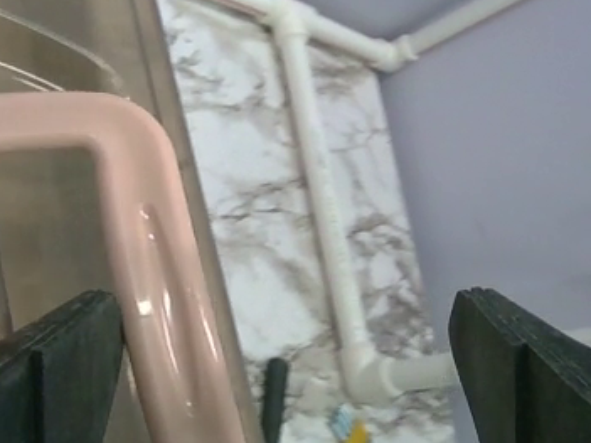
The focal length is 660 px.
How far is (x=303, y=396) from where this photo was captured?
0.540 metres

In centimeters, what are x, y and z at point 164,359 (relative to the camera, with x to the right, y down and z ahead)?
(-2.9, 3.1, 14.9)

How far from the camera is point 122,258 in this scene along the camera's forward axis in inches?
5.96

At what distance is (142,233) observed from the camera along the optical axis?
6.10 inches

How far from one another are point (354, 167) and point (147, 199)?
559 millimetres

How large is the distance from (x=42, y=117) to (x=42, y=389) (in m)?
0.077

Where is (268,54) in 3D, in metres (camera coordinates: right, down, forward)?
(-0.026, -0.163, 0.648)

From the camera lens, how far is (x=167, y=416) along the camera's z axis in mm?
146

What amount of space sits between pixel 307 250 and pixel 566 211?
275 mm

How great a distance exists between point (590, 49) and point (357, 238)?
12.04 inches

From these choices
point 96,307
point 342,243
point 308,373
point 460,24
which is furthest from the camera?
point 460,24

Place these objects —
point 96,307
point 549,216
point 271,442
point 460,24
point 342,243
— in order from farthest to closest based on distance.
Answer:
point 460,24
point 549,216
point 342,243
point 271,442
point 96,307

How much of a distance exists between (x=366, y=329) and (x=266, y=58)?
276 millimetres

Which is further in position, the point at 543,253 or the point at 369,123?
the point at 369,123

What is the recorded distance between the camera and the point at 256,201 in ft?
1.872

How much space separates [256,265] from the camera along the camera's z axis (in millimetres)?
546

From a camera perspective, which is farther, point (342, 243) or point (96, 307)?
point (342, 243)

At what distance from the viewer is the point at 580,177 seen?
658mm

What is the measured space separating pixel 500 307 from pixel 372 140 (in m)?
0.636

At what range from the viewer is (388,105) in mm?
810

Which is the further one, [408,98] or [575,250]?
[408,98]

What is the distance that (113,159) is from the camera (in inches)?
6.24

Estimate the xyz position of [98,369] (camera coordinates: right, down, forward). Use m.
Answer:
(-0.040, 0.030, 0.137)
